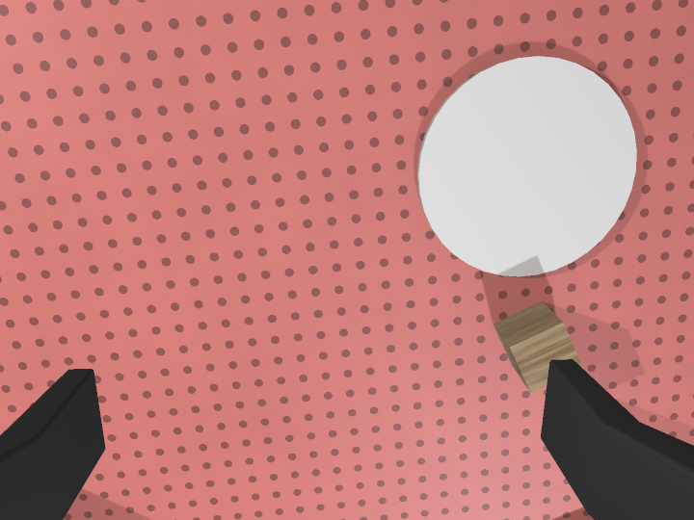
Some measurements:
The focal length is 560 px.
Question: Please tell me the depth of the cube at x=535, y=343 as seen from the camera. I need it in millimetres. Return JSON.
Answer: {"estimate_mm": 221}

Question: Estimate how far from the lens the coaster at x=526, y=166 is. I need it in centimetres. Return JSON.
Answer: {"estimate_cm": 21.9}

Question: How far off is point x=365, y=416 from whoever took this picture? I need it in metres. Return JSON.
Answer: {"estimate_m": 0.254}

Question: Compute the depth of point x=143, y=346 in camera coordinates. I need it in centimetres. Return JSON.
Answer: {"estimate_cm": 24.0}

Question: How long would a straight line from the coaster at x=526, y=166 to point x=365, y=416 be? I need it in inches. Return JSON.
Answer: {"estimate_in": 5.1}

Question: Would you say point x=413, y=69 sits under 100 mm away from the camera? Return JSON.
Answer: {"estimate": false}

